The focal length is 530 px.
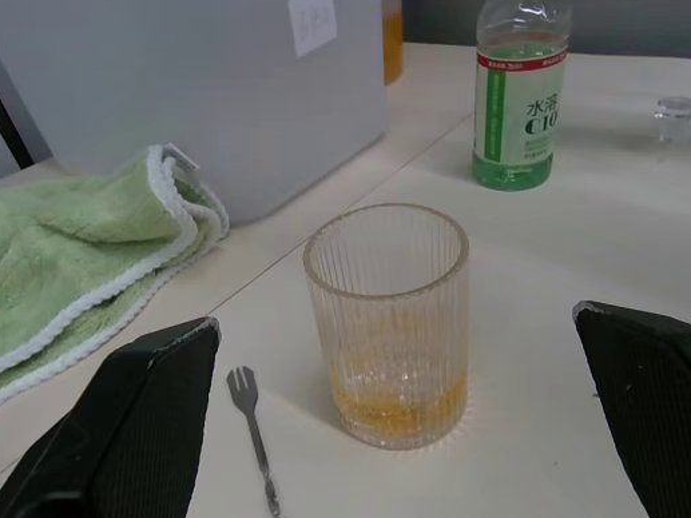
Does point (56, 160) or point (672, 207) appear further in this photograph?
point (56, 160)

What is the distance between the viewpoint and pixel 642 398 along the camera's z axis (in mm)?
78

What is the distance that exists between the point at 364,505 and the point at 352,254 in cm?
10.8

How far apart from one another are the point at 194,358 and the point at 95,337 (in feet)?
0.90

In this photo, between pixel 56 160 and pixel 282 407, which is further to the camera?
pixel 56 160

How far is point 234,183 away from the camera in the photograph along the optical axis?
403 mm

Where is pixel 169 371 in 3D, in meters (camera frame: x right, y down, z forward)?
(-0.026, 0.016, 0.076)

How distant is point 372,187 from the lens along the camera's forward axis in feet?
1.49

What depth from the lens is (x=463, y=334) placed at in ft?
0.73

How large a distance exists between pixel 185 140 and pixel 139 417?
1.126ft

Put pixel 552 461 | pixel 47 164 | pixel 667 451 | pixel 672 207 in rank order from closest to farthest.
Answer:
pixel 667 451 → pixel 552 461 → pixel 672 207 → pixel 47 164

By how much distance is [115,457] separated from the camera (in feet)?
0.20

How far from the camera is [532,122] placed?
38.5 cm

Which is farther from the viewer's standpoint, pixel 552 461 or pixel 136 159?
pixel 136 159

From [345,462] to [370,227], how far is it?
0.11 metres

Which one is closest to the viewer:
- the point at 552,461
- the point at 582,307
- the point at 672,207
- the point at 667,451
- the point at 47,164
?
the point at 667,451

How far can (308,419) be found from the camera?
0.861 ft

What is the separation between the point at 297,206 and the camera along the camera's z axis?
1.451ft

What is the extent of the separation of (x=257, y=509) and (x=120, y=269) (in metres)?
0.20

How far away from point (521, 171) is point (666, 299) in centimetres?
14.9

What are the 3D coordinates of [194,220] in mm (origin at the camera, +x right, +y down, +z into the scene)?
(-105, -26, 368)

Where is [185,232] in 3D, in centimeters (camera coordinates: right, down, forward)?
(-10.9, -1.8, 35.8)

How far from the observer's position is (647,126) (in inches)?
18.56
